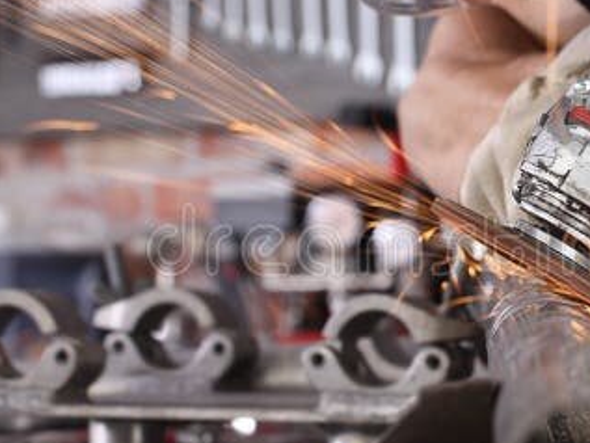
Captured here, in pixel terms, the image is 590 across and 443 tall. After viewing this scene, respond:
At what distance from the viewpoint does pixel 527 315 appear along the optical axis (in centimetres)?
73

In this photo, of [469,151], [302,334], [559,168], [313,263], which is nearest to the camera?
[559,168]

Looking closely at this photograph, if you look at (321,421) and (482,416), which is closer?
(482,416)

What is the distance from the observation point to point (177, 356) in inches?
60.7

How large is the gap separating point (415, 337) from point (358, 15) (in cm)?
277

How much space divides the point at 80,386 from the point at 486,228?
1.61 feet

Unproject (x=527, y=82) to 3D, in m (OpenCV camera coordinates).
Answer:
(0.28, -0.17, 1.55)

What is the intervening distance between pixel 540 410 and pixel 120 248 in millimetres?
1183

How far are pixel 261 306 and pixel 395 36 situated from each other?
40.9 inches

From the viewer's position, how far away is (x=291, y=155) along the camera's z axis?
3.96 meters

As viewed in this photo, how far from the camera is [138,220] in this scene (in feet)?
14.8

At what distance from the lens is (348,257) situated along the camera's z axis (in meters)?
3.07

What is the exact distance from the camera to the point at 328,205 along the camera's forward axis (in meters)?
3.47

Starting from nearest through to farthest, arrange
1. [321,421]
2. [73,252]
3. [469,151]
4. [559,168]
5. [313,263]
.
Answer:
[559,168]
[321,421]
[469,151]
[313,263]
[73,252]

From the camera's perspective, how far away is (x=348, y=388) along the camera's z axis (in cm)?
125

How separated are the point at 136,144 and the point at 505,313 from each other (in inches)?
150

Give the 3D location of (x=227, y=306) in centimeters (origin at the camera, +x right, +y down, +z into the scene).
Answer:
(-7, 9, 147)

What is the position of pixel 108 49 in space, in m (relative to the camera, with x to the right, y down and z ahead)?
(-0.61, -0.57, 4.37)

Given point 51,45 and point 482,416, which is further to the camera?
point 51,45

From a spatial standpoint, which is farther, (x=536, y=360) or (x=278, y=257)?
(x=278, y=257)

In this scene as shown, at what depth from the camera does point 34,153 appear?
4.71 m

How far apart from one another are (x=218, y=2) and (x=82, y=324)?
9.52 feet

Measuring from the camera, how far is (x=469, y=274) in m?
1.32
